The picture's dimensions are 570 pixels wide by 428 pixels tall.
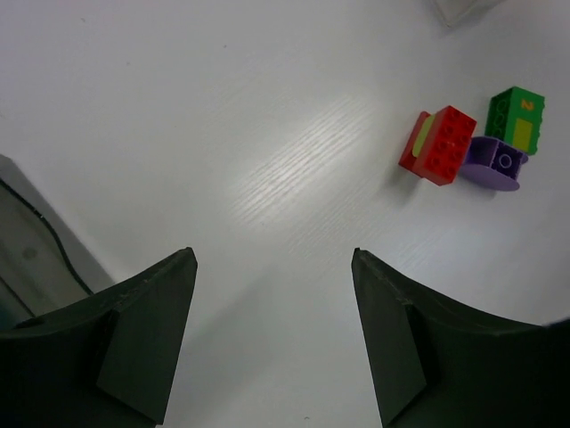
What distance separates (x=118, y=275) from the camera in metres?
0.301

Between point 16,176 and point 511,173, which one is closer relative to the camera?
point 16,176

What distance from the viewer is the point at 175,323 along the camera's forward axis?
126 millimetres

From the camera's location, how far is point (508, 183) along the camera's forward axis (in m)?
0.338

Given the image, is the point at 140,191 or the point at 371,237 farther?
the point at 371,237

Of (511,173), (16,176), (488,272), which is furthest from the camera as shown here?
(488,272)

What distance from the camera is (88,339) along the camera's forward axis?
0.071 metres

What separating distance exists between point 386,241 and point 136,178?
0.794ft

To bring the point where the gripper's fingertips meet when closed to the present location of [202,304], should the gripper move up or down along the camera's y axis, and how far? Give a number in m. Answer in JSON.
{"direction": "down", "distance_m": 0.062}

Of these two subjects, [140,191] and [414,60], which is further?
[414,60]

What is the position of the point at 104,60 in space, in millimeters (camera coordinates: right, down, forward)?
(-165, -139, 311)

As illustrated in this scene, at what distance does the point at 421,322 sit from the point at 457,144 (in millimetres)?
271

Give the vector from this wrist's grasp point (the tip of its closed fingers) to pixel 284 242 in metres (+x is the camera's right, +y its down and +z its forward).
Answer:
(0.003, 0.008, 0.179)

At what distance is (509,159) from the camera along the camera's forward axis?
33.3 cm

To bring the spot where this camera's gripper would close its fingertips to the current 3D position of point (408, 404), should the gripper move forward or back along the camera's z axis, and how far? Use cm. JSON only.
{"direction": "back", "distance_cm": 6.4}

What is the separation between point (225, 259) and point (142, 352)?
0.220 m

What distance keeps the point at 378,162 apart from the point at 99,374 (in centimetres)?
31.8

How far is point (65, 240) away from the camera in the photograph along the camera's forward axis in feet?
0.968

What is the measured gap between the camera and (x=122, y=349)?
86 mm

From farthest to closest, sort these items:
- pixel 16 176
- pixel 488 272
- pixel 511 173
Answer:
1. pixel 488 272
2. pixel 511 173
3. pixel 16 176

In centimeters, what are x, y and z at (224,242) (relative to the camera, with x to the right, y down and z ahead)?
(-5.8, 2.6, 31.9)

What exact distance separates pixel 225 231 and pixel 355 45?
0.755 feet

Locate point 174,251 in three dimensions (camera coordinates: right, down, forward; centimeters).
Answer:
(-10.2, 3.3, 31.1)

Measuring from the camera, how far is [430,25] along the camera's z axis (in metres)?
0.373

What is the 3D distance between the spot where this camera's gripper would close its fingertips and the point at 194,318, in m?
0.193

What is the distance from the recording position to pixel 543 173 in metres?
0.385

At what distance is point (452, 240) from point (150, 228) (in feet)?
0.974
